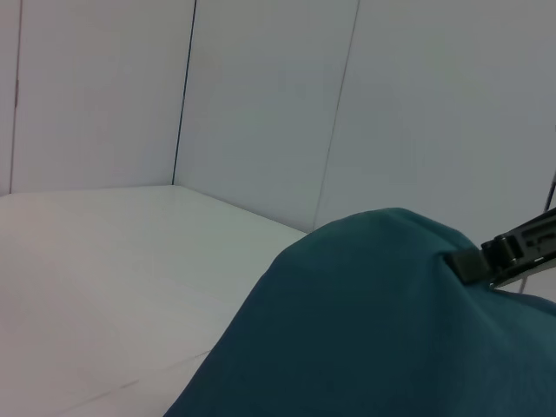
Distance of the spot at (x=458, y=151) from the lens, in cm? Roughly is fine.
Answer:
87
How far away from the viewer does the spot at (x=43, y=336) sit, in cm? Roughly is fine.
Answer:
51
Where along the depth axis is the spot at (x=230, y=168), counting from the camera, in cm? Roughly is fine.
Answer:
115
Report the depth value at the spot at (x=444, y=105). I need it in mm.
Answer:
875
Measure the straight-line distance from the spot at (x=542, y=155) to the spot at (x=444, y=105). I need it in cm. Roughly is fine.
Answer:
17
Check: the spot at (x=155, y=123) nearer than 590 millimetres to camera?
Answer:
no
